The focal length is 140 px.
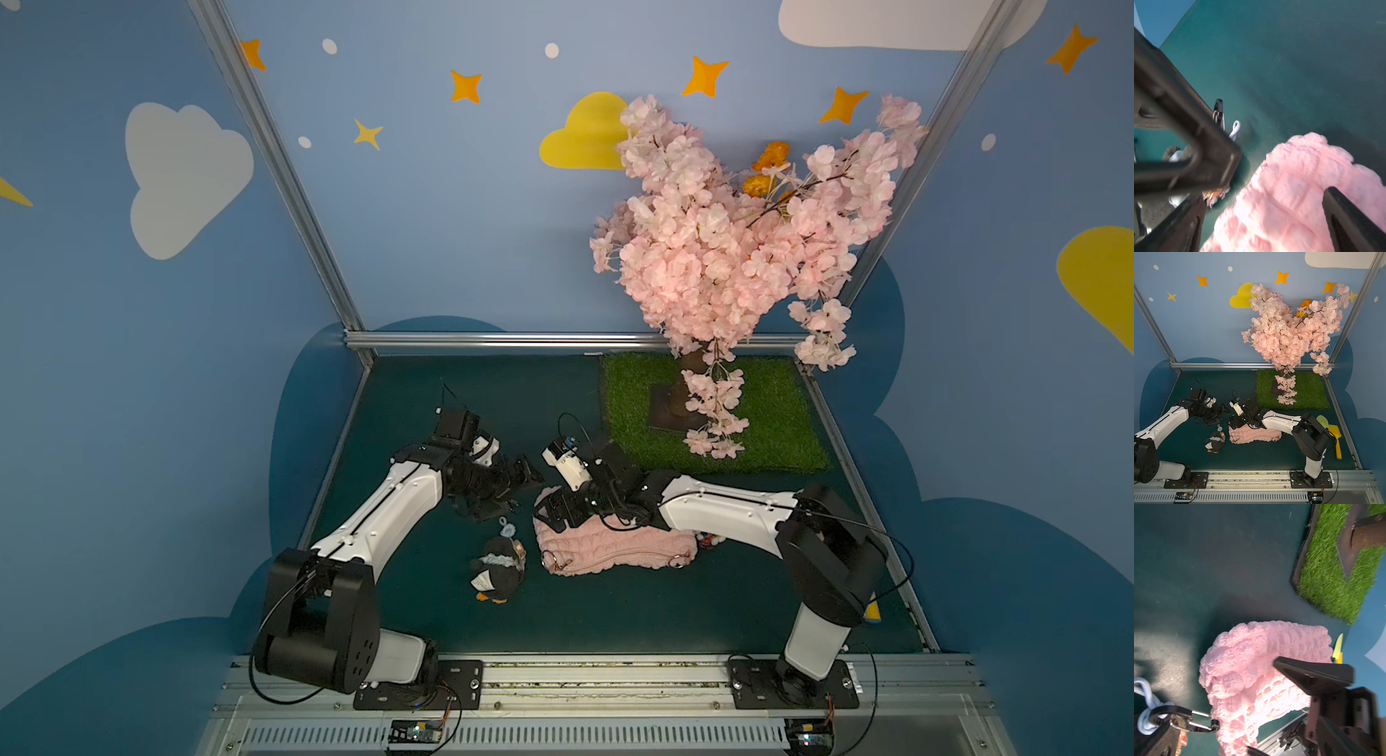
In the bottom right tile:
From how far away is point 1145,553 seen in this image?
110mm

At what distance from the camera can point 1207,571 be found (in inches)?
5.87

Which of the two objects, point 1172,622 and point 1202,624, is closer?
point 1172,622

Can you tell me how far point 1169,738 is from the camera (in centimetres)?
6.4

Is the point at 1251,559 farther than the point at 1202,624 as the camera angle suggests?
Yes

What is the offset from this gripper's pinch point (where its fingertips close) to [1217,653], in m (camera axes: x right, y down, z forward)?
(-0.039, -0.031, 0.057)

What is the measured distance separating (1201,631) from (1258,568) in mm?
109

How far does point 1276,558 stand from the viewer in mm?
215

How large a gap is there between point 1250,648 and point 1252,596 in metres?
0.075

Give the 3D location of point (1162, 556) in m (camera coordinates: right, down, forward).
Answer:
(-0.085, -0.060, 0.118)

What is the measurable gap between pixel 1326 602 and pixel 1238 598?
24.7 cm

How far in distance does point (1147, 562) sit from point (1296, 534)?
0.204m

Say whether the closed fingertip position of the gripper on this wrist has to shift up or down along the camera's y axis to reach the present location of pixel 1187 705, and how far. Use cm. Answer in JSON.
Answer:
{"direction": "down", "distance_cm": 4.1}

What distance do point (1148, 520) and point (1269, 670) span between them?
0.181 meters

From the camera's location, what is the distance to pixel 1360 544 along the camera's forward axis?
32.5cm

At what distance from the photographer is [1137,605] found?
115mm

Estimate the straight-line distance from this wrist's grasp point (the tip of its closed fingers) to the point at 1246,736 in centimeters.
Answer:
8.8

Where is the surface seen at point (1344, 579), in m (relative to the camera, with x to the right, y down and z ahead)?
(0.205, -0.115, 0.372)

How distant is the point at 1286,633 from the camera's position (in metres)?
0.205

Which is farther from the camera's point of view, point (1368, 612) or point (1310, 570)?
point (1368, 612)

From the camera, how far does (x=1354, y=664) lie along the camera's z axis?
66.3 centimetres

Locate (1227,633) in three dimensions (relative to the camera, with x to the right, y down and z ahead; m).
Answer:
(-0.038, 0.004, 0.163)

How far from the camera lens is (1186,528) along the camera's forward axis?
0.126 metres

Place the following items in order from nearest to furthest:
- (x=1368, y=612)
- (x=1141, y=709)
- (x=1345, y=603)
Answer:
(x=1141, y=709)
(x=1345, y=603)
(x=1368, y=612)

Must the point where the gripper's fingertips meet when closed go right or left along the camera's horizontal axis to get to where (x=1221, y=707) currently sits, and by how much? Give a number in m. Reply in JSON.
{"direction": "left", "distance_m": 0.033}

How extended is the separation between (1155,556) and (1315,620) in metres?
0.342

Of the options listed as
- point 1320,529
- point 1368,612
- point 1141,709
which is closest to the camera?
point 1141,709
